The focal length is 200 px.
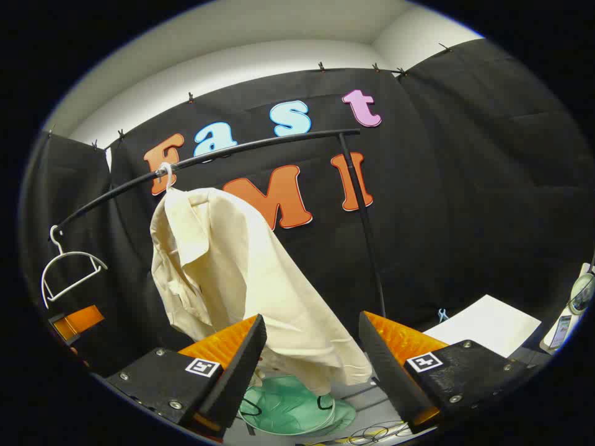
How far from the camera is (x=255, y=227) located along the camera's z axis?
0.25m

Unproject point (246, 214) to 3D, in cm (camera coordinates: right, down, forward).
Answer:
(-6.7, -1.4, 25.7)

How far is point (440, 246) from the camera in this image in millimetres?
1012

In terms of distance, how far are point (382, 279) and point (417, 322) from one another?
1.924 ft

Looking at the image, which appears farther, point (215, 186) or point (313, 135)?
point (215, 186)

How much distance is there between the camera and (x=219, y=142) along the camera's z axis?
941 millimetres

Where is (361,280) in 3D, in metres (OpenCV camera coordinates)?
(0.350, 0.364, 1.016)

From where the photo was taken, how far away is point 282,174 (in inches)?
38.26

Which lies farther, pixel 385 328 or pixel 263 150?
pixel 263 150

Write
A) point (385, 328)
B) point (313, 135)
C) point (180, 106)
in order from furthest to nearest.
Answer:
1. point (180, 106)
2. point (313, 135)
3. point (385, 328)

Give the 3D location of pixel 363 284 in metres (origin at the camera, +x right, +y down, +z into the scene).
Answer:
(0.367, 0.392, 1.018)

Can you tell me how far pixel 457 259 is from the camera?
39.21 inches

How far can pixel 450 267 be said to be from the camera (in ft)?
3.34

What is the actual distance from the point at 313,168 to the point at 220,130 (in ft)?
1.90

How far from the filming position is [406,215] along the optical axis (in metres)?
1.00

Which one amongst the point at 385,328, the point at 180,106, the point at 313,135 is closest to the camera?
the point at 385,328

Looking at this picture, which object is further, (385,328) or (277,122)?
(277,122)

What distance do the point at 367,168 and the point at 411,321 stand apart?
1209 millimetres

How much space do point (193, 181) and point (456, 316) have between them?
1475mm

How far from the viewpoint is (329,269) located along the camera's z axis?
1010 millimetres

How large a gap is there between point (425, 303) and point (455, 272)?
32.5cm

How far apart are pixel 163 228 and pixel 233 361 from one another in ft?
1.38

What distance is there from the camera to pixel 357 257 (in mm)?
1007
